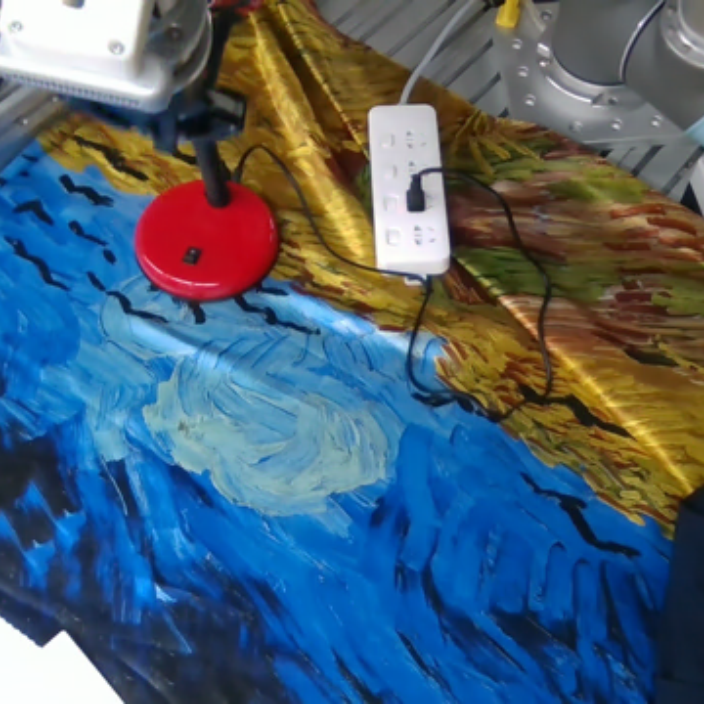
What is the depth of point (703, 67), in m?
0.831
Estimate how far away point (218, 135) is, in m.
0.638
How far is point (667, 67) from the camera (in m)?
0.869
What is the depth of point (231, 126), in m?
0.617
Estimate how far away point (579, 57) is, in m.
0.971
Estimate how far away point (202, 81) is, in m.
0.570
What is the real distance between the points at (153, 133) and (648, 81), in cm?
50.6
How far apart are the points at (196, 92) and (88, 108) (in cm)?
10.0
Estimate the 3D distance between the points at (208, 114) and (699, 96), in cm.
48.1
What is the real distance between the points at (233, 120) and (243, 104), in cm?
1.4
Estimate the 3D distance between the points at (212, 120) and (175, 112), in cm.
6.9
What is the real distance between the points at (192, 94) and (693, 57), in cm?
48.8
